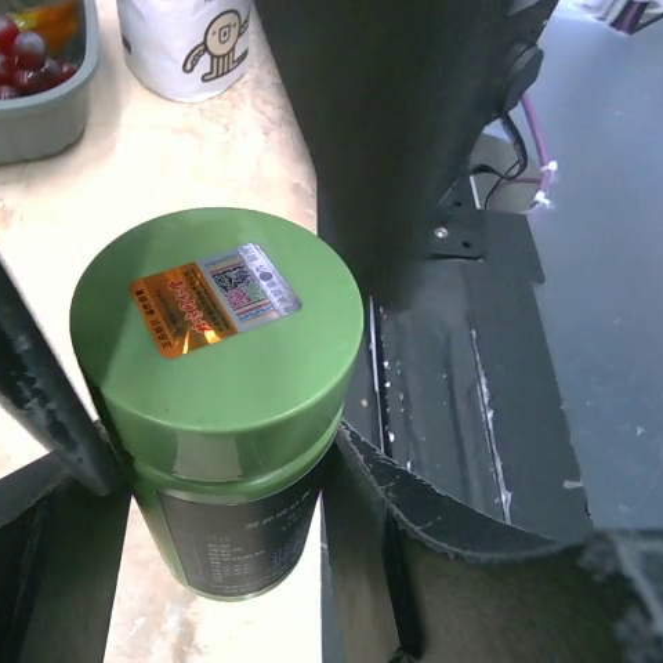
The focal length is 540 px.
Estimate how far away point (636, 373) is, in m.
0.35
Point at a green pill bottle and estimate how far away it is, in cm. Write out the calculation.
Location: (216, 318)
Opposite edges: (120, 443), (360, 341)
Span in pixels = sqrt((360 - 120)^2 + (443 - 341)^2) = 261 px
Actual span ≈ 4.3 cm
Distance from the camera = focal length * actual span / span in pixels = 540 * 4.3 / 261 = 8.9 cm
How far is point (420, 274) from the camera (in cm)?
37.5
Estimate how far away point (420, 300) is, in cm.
36.4
